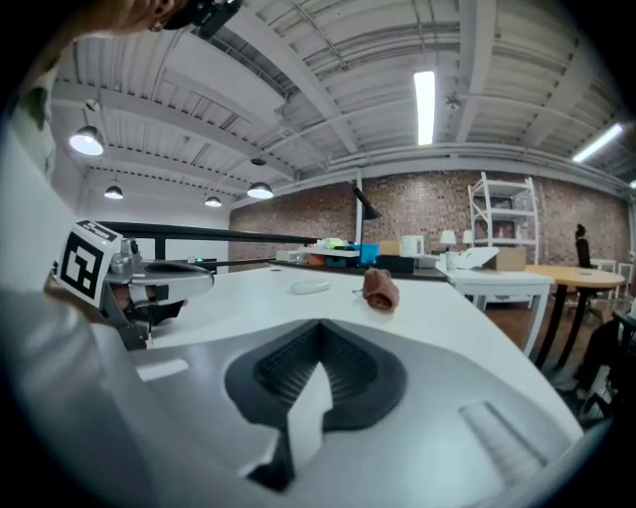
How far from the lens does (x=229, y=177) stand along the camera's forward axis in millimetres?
4096

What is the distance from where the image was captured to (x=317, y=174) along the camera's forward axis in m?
3.679

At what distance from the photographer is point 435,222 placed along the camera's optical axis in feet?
7.438

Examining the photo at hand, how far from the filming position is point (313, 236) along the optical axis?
12.105ft

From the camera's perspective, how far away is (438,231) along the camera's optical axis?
224.3 cm

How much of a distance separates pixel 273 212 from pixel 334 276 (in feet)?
14.169

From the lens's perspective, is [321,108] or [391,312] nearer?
[391,312]

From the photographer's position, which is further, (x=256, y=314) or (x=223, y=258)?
(x=223, y=258)

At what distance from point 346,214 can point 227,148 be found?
2818 mm

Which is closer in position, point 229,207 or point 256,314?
point 256,314

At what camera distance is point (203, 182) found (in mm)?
4131

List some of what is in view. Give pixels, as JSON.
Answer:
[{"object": "cloth", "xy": [381, 288]}, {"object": "remote", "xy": [312, 286]}]

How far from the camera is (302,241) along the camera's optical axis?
1.680 meters

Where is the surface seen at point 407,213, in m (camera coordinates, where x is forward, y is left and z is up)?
(2.537, -1.658, 0.641)

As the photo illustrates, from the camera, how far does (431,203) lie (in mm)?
2296

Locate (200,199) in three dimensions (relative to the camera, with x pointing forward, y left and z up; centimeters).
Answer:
(451.4, 437.8, 176.8)

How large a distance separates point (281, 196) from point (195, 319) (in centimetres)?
453.2

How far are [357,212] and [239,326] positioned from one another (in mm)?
3017
